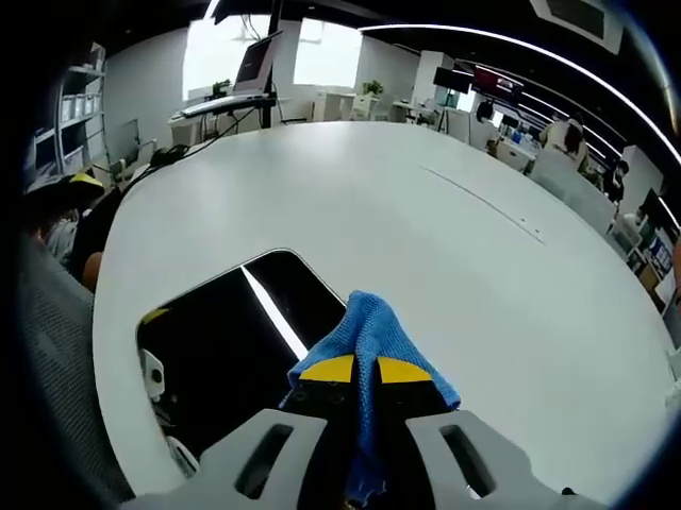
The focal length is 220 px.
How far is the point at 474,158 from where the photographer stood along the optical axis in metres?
0.632

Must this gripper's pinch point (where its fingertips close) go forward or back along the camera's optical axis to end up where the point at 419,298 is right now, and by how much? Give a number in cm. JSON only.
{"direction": "forward", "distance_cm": 4.8}

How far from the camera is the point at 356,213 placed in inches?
10.09

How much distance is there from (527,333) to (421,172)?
0.346m

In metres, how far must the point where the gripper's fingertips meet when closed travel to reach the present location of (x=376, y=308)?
0.026

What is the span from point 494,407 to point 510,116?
20.850ft

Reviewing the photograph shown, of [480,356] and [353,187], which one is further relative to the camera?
[353,187]

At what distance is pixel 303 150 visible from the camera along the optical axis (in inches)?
16.56

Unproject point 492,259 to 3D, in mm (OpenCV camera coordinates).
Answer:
(165, 2, 228)

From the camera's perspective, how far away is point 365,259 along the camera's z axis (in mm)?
200

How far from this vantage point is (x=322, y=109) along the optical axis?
3768 millimetres

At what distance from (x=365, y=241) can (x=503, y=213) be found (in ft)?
0.975

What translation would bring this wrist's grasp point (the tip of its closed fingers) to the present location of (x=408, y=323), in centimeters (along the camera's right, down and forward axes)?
(3.0, -0.7, 2.9)

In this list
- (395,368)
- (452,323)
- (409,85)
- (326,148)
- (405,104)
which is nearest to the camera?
(395,368)

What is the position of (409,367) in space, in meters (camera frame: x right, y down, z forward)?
(0.026, 0.050, 0.092)

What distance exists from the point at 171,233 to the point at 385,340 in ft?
0.823

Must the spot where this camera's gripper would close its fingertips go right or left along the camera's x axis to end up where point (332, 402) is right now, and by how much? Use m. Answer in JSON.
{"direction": "left", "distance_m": 0.018}

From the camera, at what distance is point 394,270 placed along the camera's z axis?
195 mm

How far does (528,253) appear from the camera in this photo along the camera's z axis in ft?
0.840

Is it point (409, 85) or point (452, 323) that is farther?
point (409, 85)

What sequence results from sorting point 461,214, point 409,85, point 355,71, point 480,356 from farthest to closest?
point 409,85, point 355,71, point 461,214, point 480,356

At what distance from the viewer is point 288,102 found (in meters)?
3.754

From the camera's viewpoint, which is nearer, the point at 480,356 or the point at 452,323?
the point at 480,356

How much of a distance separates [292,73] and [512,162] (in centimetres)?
441.3

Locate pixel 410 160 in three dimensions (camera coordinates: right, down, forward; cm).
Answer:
(12.8, -21.5, 45.2)

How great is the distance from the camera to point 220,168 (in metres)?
0.330

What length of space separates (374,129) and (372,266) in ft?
2.292
